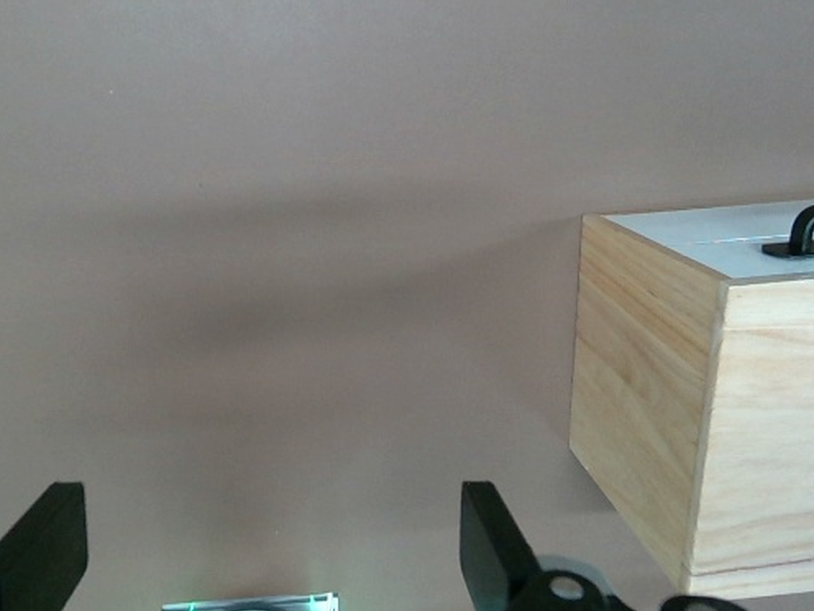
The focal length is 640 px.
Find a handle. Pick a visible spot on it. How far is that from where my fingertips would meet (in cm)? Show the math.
Where the fingertips would meet: at (275, 496), depth ~ 16.4 cm
Handle: at (800, 243), depth ~ 44.6 cm
Forward = object depth - fingertip depth = 44.6 - 16.4 = 28.2 cm
Right of the fingertips ~ 35.3 cm
Down from the fingertips ~ -7.0 cm
Straight-line distance = sqrt(forward**2 + right**2 + down**2) = sqrt(28.2**2 + 35.3**2 + (-7.0)**2) = 45.7 cm
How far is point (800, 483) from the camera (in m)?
0.449
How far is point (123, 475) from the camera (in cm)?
64.8
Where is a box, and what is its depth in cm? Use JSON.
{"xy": [701, 427], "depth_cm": 44.2}
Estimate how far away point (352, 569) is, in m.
0.702
